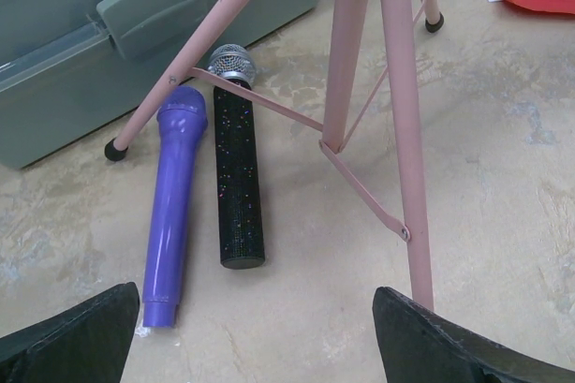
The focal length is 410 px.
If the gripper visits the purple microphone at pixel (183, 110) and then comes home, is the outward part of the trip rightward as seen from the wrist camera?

No.

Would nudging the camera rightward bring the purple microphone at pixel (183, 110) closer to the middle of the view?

No.

